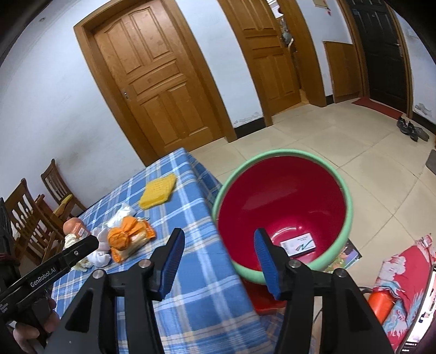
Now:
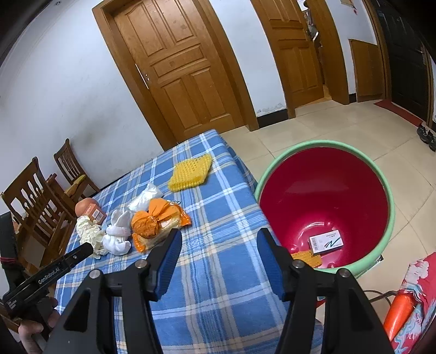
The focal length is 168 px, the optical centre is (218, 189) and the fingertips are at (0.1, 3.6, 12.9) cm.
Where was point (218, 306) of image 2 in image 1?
[175, 304]
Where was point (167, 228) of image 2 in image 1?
[136, 241]
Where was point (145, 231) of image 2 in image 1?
[118, 244]
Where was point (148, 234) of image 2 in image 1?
[119, 246]
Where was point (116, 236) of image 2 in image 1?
[97, 250]
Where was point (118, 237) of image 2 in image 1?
[99, 251]
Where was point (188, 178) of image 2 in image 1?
[154, 197]
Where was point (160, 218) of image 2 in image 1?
[130, 233]
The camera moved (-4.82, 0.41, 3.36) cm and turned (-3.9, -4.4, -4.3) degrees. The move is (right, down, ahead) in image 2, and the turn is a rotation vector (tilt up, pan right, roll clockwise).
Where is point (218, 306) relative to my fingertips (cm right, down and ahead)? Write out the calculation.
Same point in image 1: (175, 304)
Lens distortion: too large to triangulate
Depth by eye ≈ 13.8 cm
Right of the camera ≈ 0.0 cm
Down from the camera ≈ 11.7 cm
Offset = (right, down, depth) - fingertips = (0.0, 11.7, 13.8) - (0.1, 3.6, 12.9) = (-0.1, 8.1, 0.9) cm
Between the fingers? no
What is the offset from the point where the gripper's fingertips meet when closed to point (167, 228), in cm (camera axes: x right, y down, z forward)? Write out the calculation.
Same point in image 1: (136, 241)
Lens distortion: too large to triangulate
Depth by eye ≈ 22.0 cm
Right of the camera ≈ -7.1 cm
Down from the camera ≈ 5.4 cm
Offset = (right, down, depth) - fingertips = (-7.1, 5.4, 22.0) - (0.1, 3.6, 12.9) = (-7.2, 1.8, 9.1) cm
Between the fingers? no
